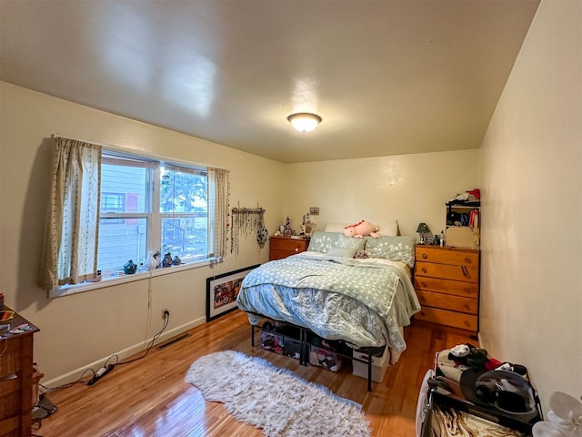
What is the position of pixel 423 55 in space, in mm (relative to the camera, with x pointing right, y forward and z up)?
(717, 1391, 879)

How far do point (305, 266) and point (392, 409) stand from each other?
144cm

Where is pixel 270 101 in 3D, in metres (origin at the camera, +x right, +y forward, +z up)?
(-0.16, 1.98, 0.90)

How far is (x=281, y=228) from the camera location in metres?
4.59

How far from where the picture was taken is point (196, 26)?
120 centimetres

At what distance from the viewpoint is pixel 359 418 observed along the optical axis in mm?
1775

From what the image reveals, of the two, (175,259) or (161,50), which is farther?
(175,259)

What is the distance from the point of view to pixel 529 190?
1.13 m

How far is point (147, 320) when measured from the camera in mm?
2670

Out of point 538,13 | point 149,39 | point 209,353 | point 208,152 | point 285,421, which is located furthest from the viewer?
point 208,152

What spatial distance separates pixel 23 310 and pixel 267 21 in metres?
2.54

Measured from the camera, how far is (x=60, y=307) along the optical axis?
2.05 meters

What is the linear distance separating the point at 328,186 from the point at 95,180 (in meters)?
3.25

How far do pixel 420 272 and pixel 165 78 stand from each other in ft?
11.1

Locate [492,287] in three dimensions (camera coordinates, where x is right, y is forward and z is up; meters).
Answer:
(1.63, 2.07, -0.55)

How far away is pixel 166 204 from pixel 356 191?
2786mm

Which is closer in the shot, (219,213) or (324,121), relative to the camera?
(324,121)

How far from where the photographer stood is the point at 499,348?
5.64 feet

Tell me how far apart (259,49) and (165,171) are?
2007 millimetres

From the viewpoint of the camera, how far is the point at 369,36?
4.08 feet

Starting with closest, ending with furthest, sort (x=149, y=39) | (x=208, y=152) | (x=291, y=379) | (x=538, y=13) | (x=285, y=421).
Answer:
1. (x=538, y=13)
2. (x=149, y=39)
3. (x=285, y=421)
4. (x=291, y=379)
5. (x=208, y=152)

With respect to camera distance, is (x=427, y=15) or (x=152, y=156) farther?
(x=152, y=156)

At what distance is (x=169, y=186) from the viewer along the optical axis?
9.66 ft
